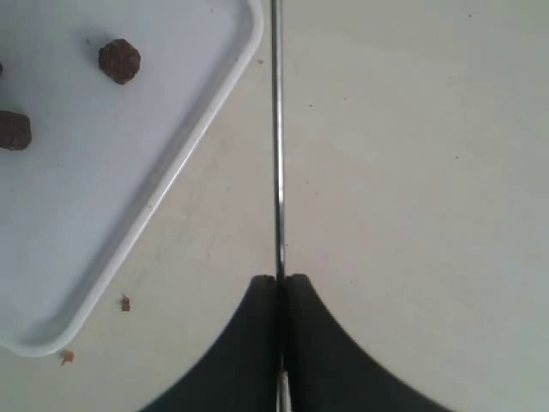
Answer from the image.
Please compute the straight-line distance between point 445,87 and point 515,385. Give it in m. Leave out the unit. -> 0.170
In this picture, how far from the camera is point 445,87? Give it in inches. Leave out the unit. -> 9.9
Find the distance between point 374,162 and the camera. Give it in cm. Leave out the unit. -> 25.0
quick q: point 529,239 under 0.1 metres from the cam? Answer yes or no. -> no
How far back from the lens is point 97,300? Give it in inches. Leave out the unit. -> 9.9
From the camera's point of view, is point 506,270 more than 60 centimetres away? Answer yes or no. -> no
